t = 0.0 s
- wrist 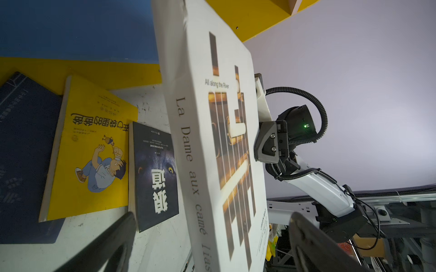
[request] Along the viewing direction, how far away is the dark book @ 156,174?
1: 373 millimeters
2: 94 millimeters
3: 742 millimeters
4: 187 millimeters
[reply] 1: 373 millimeters
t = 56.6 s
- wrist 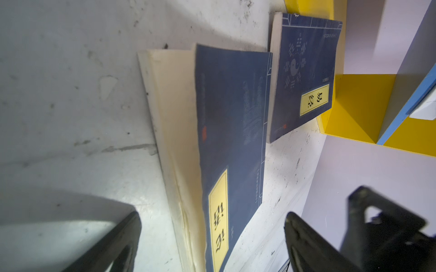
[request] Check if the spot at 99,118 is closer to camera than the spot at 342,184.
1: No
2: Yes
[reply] 2: Yes
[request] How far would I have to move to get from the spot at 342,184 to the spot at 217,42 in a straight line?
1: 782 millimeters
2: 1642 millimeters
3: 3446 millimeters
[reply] 1: 782 millimeters
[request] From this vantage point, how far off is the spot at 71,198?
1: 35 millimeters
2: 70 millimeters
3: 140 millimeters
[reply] 2: 70 millimeters
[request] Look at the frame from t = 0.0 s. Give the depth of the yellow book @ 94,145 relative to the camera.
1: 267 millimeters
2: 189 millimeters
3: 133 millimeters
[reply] 1: 267 millimeters
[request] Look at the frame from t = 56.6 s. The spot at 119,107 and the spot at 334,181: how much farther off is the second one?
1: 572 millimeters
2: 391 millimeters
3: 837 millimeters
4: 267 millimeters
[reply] 1: 572 millimeters
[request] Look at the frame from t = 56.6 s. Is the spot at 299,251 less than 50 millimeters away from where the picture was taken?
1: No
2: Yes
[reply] 1: No
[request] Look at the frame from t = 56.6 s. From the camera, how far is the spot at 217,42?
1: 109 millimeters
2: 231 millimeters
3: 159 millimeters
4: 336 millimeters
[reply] 1: 109 millimeters
